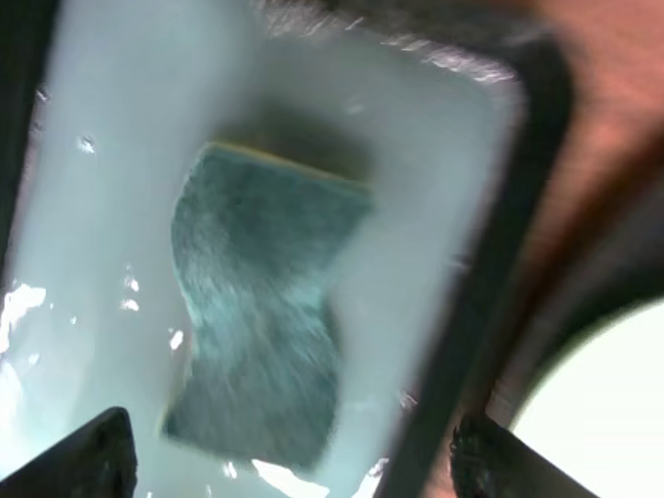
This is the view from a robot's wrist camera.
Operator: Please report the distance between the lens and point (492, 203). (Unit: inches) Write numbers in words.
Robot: Eight inches
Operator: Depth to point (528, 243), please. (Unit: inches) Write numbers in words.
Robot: Eight inches
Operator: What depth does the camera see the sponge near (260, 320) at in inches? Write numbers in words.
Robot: Seven inches
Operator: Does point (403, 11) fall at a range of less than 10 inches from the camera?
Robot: Yes
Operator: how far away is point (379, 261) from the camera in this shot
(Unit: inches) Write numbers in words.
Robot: Eight inches
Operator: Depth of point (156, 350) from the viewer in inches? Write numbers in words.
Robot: Eight inches
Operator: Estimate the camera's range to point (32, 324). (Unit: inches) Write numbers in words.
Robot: Eight inches
